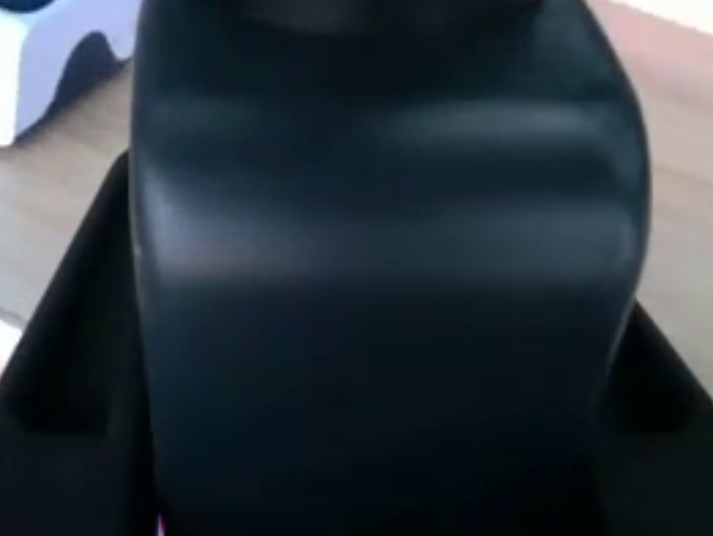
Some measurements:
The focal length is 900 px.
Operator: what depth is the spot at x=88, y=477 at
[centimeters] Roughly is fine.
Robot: 8 cm from the camera.
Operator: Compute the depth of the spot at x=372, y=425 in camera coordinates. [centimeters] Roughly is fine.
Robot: Approximately 7 cm.
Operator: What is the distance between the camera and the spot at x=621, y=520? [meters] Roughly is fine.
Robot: Maybe 0.08 m.
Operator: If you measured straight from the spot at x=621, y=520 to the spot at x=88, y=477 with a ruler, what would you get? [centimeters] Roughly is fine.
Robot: About 4 cm apart.
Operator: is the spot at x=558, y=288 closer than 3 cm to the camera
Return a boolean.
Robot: false
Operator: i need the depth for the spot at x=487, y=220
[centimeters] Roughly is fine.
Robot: Approximately 6 cm.
